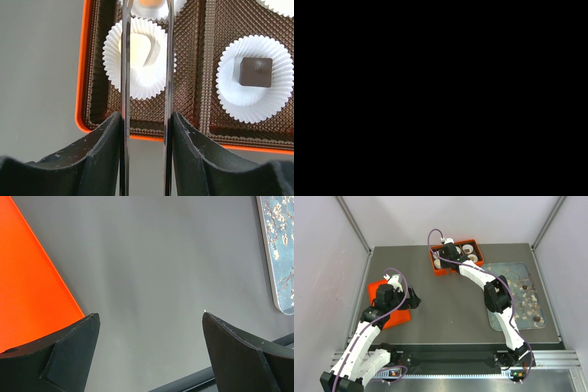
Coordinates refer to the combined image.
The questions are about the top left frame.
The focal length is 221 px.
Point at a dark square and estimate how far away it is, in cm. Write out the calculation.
Pixel: (255, 72)
Edge pixels: (240, 71), (271, 73)
Apparent span = √((271 − 240)² + (73 − 71)²) = 31 px
Actual span ≈ 2.7 cm
Distance from the camera = focal length × actual span ÷ apparent span = 221 × 2.7 ÷ 31 = 19.2 cm
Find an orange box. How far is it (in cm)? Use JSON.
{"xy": [82, 73], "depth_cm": 18.7}
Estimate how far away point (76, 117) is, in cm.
18.2
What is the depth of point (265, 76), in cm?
19.6
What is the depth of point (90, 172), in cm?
6.5
